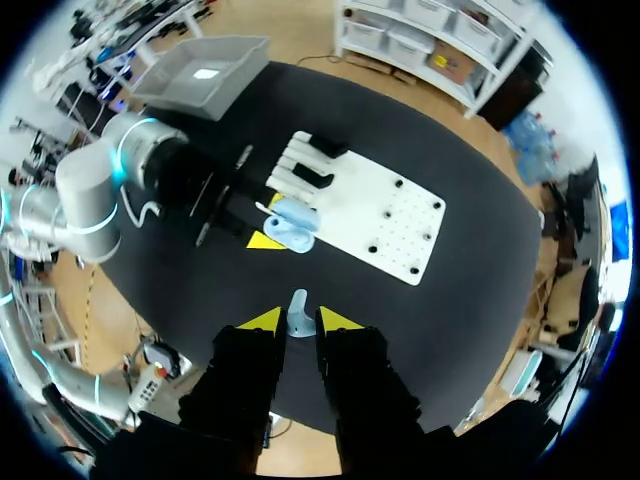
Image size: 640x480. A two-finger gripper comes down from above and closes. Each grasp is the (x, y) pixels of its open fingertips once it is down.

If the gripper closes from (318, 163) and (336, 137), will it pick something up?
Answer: Yes

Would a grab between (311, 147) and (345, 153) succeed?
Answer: No

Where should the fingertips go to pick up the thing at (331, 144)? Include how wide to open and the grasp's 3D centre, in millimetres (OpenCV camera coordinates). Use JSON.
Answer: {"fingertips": [[321, 160], [334, 139]], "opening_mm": 47, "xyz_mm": [34, -138, 331]}

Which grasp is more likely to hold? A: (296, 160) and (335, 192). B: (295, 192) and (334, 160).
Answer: A

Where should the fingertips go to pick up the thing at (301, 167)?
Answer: [[306, 190], [318, 169]]

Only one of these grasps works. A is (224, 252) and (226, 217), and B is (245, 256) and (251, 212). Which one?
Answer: B

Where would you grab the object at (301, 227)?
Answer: [[260, 255], [262, 220]]

